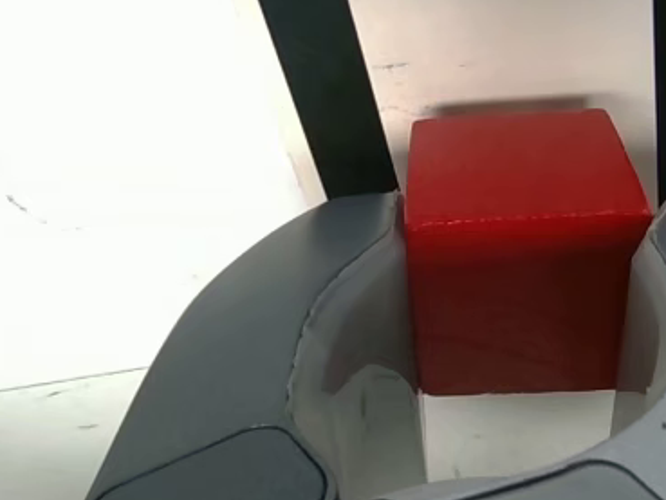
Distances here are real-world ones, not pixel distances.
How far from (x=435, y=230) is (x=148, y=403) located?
5.0cm

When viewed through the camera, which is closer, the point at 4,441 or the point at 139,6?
the point at 139,6

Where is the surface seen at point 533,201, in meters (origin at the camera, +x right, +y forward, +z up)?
(0.032, 0.110, 0.008)

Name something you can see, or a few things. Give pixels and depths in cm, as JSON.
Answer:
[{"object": "red cube", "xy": [520, 253], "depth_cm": 11.0}]

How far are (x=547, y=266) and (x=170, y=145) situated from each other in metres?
0.10

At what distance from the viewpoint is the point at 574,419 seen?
8.43 inches

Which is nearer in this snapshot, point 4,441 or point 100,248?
point 100,248

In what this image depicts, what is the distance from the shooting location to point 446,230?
0.11 metres

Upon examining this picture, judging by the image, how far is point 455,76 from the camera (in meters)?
0.15

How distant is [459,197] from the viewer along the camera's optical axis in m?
0.11

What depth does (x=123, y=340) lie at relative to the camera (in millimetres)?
210

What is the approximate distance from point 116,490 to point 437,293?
0.197 ft

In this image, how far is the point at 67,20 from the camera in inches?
6.15

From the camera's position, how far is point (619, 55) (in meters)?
0.15

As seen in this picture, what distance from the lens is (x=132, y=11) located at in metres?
0.15

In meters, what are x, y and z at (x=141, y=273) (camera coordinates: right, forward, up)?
(-0.051, 0.195, -0.006)

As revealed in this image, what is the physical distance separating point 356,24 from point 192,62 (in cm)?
3.7
